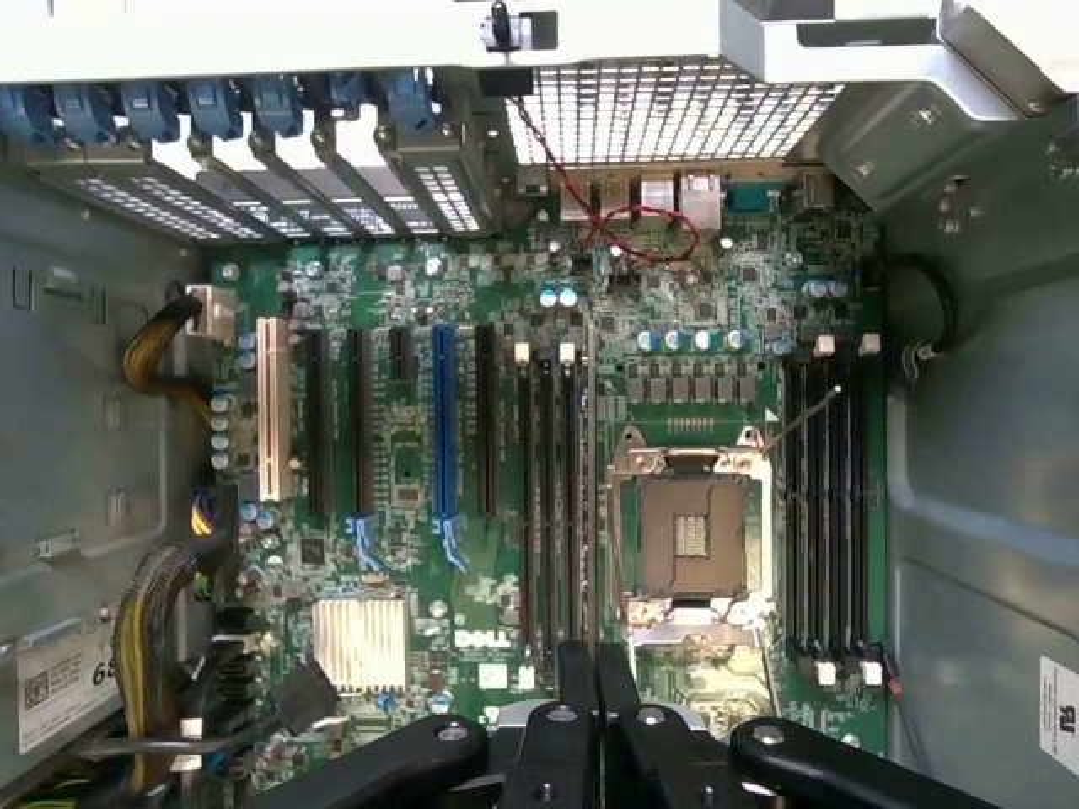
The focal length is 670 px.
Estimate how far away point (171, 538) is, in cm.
30.1
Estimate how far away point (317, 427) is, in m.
0.314
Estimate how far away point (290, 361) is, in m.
0.323
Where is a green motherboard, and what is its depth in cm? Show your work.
Position in the image: (499, 450)
Edges: (242, 504), (883, 466)
Apparent size = √((883 - 242)² + (504 - 466)²) = 642 px
True size ≈ 30.5 cm
Depth = focal length × true size / apparent size = 670 × 30.5 / 642 = 31.8 cm
